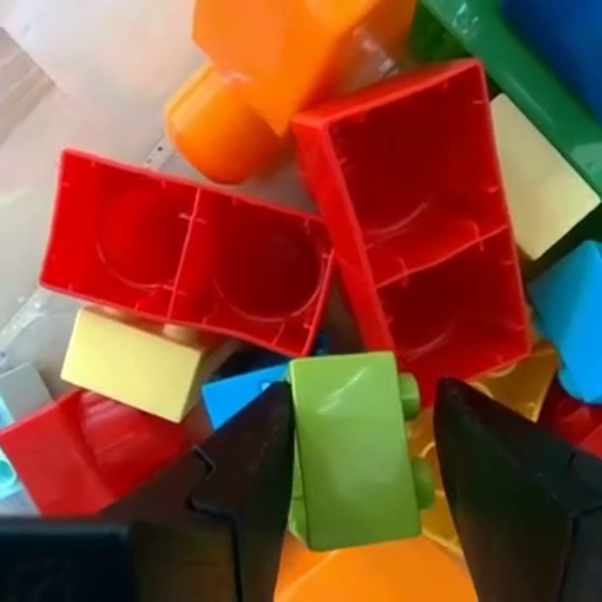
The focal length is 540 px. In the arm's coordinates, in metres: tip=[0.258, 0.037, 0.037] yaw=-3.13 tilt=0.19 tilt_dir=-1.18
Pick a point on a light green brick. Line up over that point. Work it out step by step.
Light green brick: at (357, 442)
Where the gripper would land: (369, 401)
Offset right in the image ≈ -0.003 m
Offset up in the image ≈ -0.002 m
Image right, in the arm's axes = (cos(yaw), sin(yaw)) = (cos(-3.13), sin(-3.13)) = (-1.000, -0.012)
Image up, in the arm's axes = (-sin(yaw), cos(yaw)) = (0.012, -1.000)
Move = offset right × image right + offset up × image up = -0.003 × (-1.000, -0.012) + (-0.002) × (0.012, -1.000) = (0.003, 0.002) m
Goal = tip + move = (0.258, 0.037) + (0.003, 0.002) = (0.261, 0.039) m
Length of the move = √(0.003² + 0.002²) = 0.004 m
Lined up before the move (within 0.02 m)? 0.004 < 0.02, so yes
